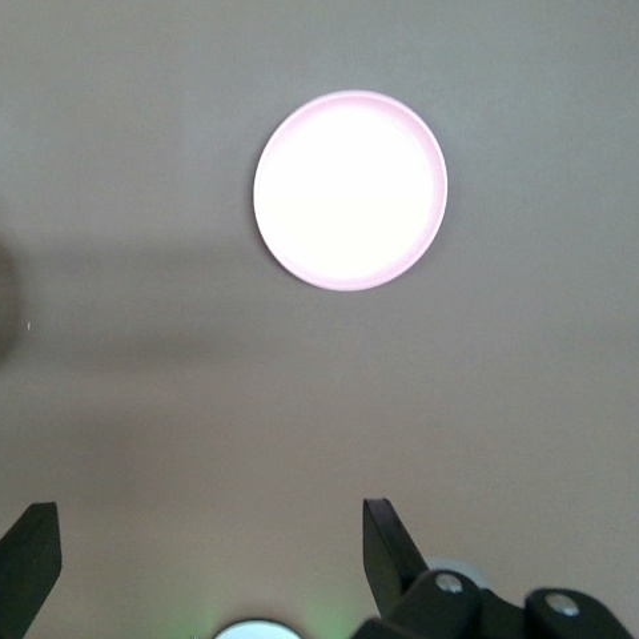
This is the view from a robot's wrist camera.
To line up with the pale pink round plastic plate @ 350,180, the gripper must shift right.
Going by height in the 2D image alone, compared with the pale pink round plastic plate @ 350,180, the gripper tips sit lower.
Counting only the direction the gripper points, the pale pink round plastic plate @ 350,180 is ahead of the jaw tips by 0.392 m.
